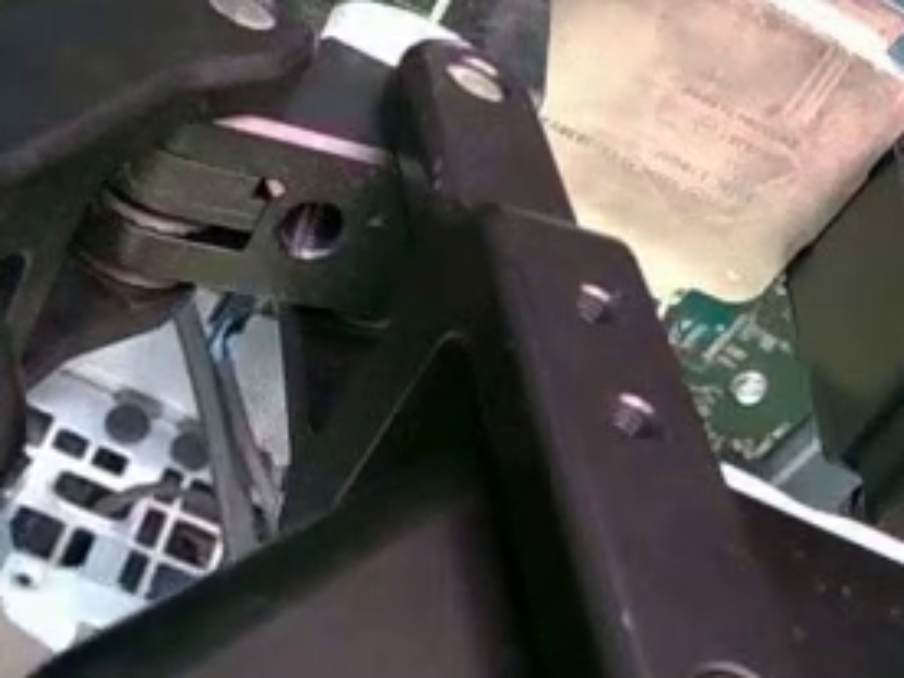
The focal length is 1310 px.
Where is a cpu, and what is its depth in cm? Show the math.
Pixel: (732, 113)
Edge pixels: (551, 1), (857, 185)
Size in pixels = √((857 − 551)² + (185 − 1)²) = 357 px
Real size ≈ 4.2 cm
Distance = focal length × real size / size in pixels = 1310 × 4.2 / 357 = 15.4 cm
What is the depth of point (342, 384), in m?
0.106
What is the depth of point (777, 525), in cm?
8.7
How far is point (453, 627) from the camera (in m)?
0.067
